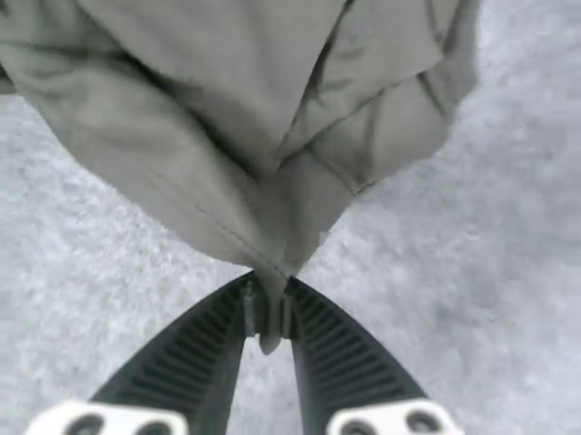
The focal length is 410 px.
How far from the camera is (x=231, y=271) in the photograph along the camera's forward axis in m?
0.196

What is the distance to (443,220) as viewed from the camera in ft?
0.625

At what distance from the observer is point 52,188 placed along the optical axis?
17.8 centimetres

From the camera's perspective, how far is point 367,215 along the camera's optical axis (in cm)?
18.8

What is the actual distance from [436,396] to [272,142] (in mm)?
168

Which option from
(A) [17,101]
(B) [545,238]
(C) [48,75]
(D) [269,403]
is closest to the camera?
(C) [48,75]

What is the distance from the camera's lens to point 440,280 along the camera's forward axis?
0.662 feet

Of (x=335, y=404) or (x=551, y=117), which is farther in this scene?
(x=551, y=117)

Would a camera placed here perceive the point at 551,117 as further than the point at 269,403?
No

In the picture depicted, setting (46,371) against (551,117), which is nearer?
(551,117)

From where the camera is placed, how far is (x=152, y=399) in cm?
7.8

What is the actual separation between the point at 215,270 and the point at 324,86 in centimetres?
9.8

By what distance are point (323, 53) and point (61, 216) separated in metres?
0.133

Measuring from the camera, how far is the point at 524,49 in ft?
0.540

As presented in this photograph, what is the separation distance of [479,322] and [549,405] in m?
0.078

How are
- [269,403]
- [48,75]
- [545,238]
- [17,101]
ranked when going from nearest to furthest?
1. [48,75]
2. [17,101]
3. [545,238]
4. [269,403]

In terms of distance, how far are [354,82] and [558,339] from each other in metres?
0.175

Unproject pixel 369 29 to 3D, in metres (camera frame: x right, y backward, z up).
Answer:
(0.025, -0.151, 0.069)

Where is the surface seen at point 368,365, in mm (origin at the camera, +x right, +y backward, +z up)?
(15, -90, -32)

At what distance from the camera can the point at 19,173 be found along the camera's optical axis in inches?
6.87

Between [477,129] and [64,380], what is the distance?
0.236 m

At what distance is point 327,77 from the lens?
0.157 metres

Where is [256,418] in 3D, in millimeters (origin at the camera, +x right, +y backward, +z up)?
(-24, -227, -111)
